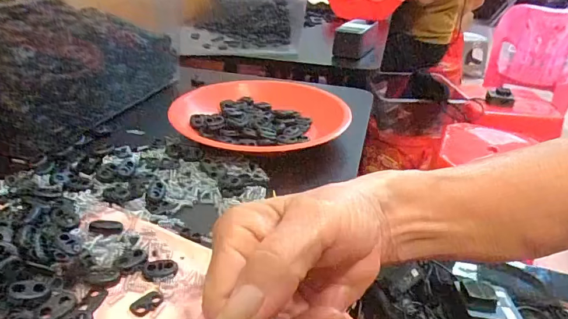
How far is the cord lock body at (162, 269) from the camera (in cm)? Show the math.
Opposite edges: (142, 271), (178, 267)
Real size: about 2.4 cm
Apparent size = sqrt((178 - 142)^2 + (271 - 267)^2) = 36 px
Focal length: about 400 px
Distance from the camera = focal length * real size / apparent size = 400 * 2.4 / 36 = 26.7 cm
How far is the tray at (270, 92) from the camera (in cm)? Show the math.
Opposite edges: (167, 115), (352, 115)
Real size: about 20.6 cm
Apparent size = 352 - 167 = 185 px
Distance from the camera = focal length * real size / apparent size = 400 * 20.6 / 185 = 44.5 cm
